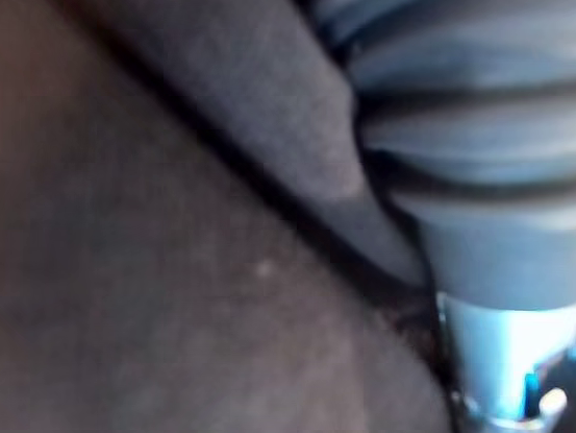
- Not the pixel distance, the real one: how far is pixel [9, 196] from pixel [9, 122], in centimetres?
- Roughly 1.7 cm
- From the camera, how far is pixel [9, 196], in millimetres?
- Roughly 74 mm
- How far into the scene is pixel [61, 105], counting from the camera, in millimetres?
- Roughly 83 mm
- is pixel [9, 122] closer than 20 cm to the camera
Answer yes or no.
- Yes
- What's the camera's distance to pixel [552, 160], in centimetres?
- Roughly 7.1 cm
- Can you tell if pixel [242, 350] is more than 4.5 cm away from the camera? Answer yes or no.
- Yes
